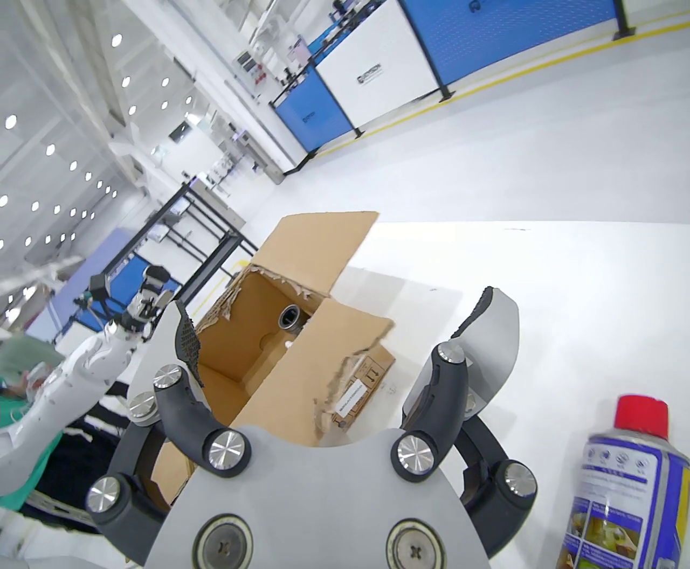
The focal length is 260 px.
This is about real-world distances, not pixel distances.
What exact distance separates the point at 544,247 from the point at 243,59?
4.797m

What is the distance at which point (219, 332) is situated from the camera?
1.712ft

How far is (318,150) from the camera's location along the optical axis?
4.505 meters

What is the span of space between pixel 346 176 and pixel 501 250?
2.850 meters

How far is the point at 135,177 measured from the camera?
5.117 m

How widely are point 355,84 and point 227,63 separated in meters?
2.000

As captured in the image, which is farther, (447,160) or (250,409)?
(447,160)

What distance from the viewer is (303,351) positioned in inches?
10.53

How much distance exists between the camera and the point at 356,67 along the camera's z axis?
277.1 centimetres

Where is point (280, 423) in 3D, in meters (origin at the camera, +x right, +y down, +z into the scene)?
(-0.041, 0.128, 0.230)

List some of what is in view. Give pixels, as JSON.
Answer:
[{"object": "spray can", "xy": [621, 485]}]

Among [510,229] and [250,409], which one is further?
[510,229]

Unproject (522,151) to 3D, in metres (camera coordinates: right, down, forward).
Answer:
(1.120, -0.730, 1.386)

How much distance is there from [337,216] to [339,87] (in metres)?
3.573

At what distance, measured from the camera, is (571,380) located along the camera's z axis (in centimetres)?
22.9

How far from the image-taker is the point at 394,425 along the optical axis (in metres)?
0.317

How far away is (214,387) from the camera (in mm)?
483

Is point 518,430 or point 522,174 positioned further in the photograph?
point 522,174
